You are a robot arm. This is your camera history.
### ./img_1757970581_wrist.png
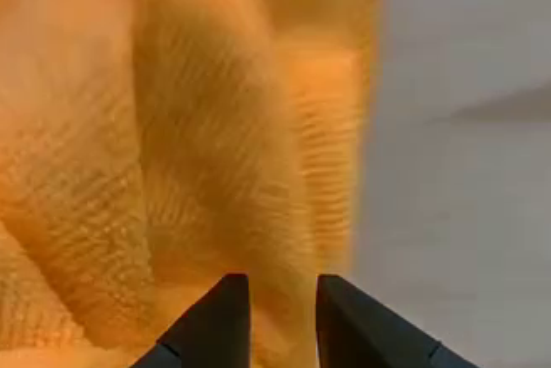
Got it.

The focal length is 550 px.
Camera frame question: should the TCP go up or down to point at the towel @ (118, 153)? Camera frame says up.
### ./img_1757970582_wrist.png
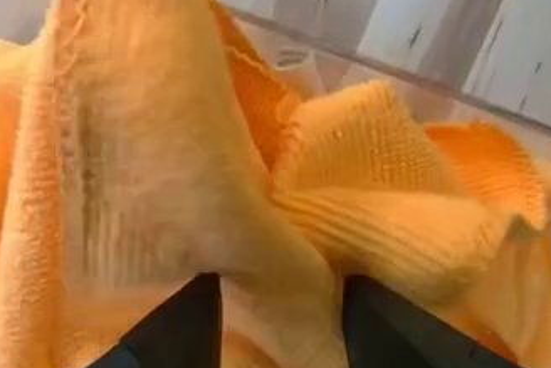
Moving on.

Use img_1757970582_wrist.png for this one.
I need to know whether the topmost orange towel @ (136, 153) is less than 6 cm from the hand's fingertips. yes
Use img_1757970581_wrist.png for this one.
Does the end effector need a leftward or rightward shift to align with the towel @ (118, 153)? That's left.
